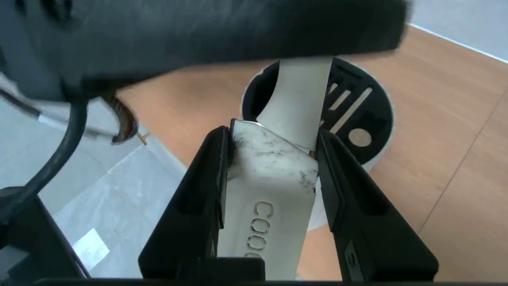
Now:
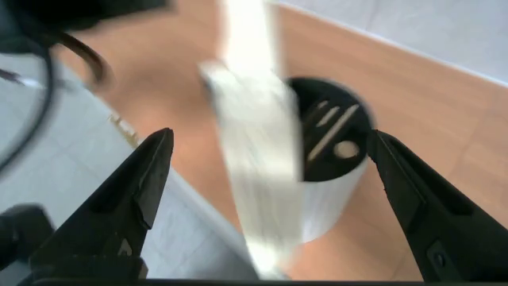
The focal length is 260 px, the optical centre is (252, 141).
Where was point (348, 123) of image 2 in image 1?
[361, 109]
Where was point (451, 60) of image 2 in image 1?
[466, 41]
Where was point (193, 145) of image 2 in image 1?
[191, 129]
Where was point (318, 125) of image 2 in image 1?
[329, 110]
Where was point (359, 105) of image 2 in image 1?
[372, 89]
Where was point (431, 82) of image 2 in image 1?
[444, 64]
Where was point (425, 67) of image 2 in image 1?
[437, 48]
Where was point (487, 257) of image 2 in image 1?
on the gripper
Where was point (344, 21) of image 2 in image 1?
out of view
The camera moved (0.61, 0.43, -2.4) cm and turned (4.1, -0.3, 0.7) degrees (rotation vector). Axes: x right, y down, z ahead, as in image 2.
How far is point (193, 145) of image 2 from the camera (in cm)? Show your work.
Same point in image 1: (191, 129)
Lens distortion: small
With the camera's turn undone = (191, 129) rotated by (-4.1, 0.3, -0.7) degrees = (192, 148)
Parallax in y = 148 - 145 = 3 px, too small to triangulate
Estimated depth ~ 50.4 cm
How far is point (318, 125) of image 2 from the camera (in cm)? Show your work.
Same point in image 1: (329, 110)
Lens distortion: small
With the camera's turn undone = (329, 110) rotated by (-4.1, 0.3, -0.7) degrees = (330, 128)
Parallax in x = 330 - 318 = 12 px
Pixels from centre = 330 - 252 = 78 px
Depth = (focal length * move right - pixels from centre * move ahead) / parallax = (260 * 0.61 - 78 * (-2.4)) / 12 = (158.6 - (-187.2)) / 12 = 345.8 / 12 = 28.8 cm
